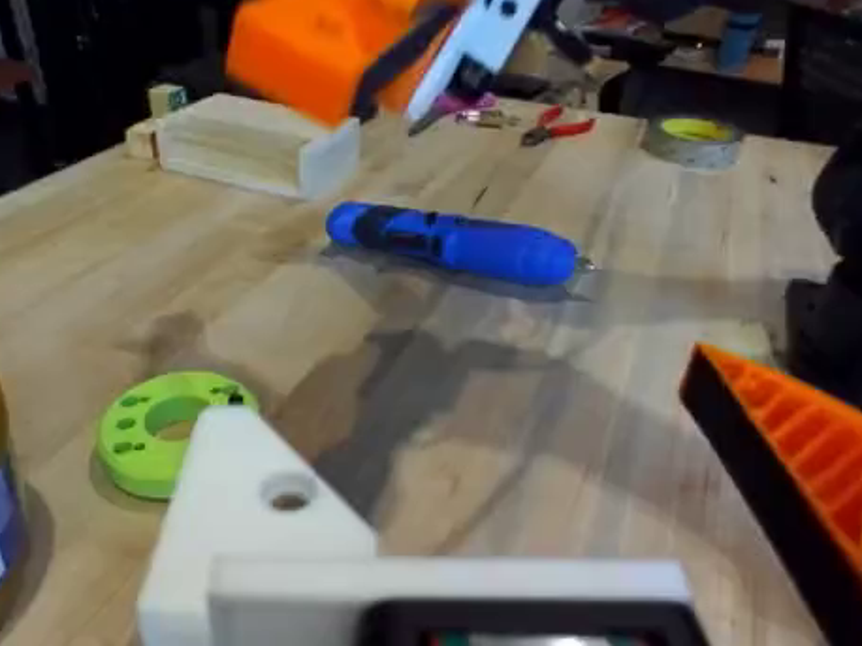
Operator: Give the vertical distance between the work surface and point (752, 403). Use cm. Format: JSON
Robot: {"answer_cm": 19.2}
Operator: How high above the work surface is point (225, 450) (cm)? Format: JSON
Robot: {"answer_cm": 20.1}
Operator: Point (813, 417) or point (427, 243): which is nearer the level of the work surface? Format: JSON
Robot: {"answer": "point (427, 243)"}
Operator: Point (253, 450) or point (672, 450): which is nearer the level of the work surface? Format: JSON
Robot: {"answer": "point (672, 450)"}
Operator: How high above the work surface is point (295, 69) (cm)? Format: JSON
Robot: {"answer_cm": 23.4}
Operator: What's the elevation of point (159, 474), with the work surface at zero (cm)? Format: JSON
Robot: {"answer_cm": 1.9}
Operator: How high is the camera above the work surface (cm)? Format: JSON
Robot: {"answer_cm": 28.4}
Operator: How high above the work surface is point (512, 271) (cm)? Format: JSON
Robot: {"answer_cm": 1.9}
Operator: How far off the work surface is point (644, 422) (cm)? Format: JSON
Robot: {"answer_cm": 0.0}
